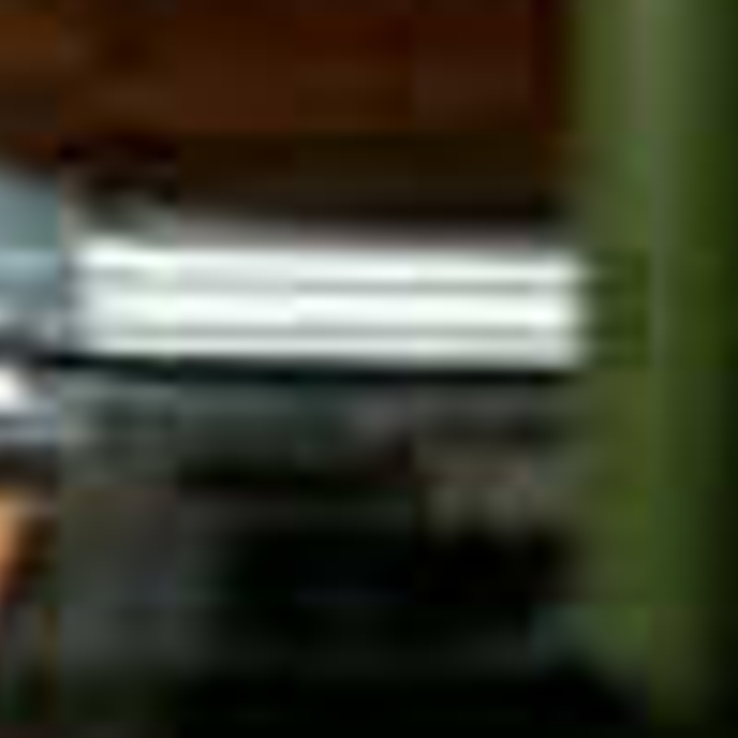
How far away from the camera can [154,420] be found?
2.07 meters

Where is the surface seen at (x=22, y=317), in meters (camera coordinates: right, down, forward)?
(-0.073, -0.011, 0.483)

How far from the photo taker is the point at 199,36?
72 millimetres

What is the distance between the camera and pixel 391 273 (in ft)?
1.96

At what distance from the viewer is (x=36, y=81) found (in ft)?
0.23

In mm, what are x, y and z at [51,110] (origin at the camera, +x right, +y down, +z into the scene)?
(-10, -8, 72)

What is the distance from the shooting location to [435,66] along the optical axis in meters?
0.07

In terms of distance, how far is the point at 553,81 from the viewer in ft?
0.24

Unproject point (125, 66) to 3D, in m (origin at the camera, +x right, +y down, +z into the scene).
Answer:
(-0.008, -0.010, 0.072)

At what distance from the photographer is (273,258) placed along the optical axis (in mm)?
591

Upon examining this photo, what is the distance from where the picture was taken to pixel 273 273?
0.60 meters

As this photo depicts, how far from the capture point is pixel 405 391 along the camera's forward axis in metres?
0.51
